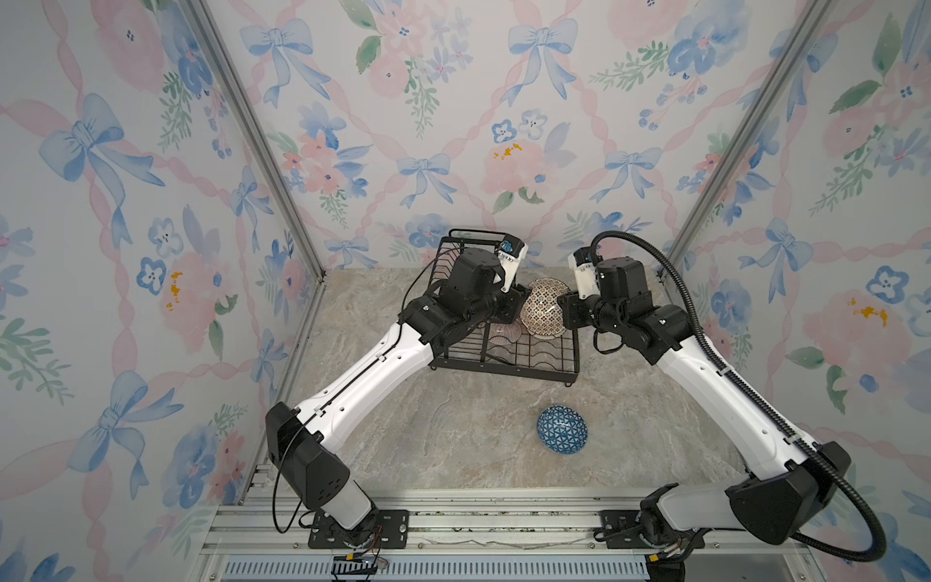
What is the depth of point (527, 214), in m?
1.09
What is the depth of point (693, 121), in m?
0.89
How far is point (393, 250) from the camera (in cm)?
119.3
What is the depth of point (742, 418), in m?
0.44
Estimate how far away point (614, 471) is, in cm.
83.2
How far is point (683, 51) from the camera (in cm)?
78.2
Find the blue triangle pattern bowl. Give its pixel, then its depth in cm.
(561, 428), 88.5 cm
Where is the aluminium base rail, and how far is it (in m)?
(532, 535), 0.759 m
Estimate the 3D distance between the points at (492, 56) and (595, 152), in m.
0.35
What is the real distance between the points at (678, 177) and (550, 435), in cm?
78.6
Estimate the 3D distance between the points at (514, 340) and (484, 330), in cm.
22.6
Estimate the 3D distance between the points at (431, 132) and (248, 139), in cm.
44.0
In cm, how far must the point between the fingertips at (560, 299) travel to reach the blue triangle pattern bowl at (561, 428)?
33.5
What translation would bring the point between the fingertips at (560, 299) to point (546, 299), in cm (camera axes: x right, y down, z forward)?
-2.9, 0.2, 0.7
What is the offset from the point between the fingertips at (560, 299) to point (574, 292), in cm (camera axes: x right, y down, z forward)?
0.3, -0.9, -9.9
